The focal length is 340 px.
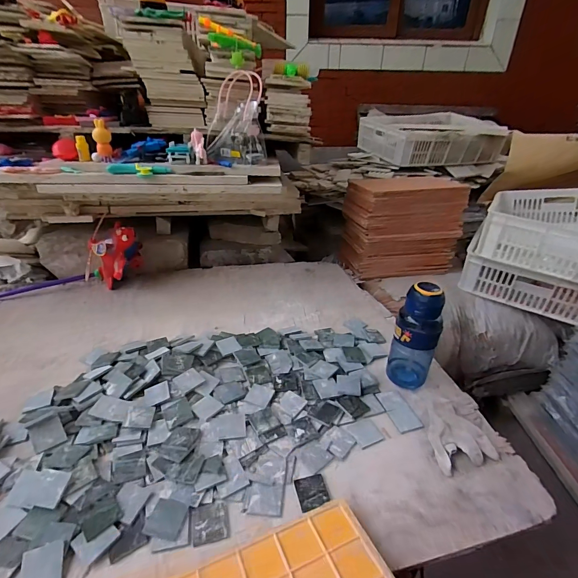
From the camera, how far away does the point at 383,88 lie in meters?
2.22

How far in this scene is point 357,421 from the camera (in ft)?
2.15

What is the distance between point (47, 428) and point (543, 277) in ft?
4.33

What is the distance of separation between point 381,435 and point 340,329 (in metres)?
0.33

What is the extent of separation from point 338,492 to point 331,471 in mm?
35

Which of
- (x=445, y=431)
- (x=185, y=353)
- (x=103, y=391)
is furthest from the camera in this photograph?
(x=185, y=353)

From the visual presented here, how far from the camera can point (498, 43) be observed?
197.4cm

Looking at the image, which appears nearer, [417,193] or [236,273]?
[417,193]

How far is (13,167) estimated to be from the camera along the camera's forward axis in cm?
82.4

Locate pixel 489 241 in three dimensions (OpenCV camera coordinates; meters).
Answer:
(0.598, -0.141, 1.024)

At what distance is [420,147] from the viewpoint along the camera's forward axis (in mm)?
1445

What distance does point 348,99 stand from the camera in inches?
89.42

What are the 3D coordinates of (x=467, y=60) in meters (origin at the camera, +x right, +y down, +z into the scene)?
(1.045, -1.334, 2.022)

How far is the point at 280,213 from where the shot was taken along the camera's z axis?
1.21 metres

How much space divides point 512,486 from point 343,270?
82.2cm

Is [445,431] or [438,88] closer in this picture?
[445,431]

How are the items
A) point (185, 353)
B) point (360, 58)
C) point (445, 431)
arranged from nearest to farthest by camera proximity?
1. point (445, 431)
2. point (185, 353)
3. point (360, 58)

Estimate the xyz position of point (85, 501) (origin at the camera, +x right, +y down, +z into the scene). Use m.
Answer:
(-0.315, 0.328, 0.524)

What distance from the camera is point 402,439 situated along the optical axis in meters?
0.62

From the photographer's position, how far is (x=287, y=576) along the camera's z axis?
1.355ft

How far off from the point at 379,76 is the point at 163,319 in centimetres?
208.3

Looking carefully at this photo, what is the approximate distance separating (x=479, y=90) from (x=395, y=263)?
164.7 centimetres

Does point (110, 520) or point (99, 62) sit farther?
point (99, 62)
